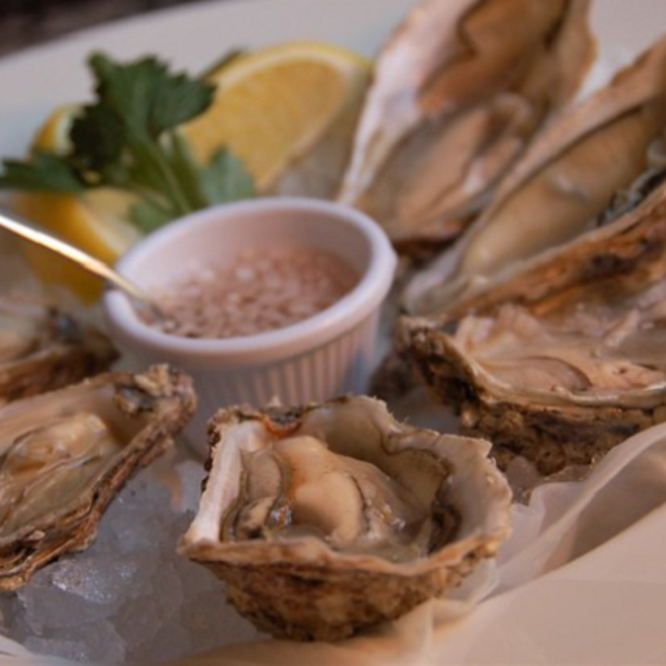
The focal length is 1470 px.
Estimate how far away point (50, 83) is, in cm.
45.7
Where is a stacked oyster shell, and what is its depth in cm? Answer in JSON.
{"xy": [608, 188], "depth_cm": 34.4}
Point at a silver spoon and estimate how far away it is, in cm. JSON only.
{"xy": [10, 221], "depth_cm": 33.6}
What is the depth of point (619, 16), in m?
0.428
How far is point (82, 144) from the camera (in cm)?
39.4
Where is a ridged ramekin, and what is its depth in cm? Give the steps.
Location: (279, 350)
Opposite edges: (110, 322), (388, 288)
Size in pixels = √((388 − 110)² + (322 − 288)²) = 280 px
Actual size ≈ 6.4 cm
Distance from the camera = focal length × actual size / size in pixels = 1470 × 6.4 / 280 = 33.6 cm
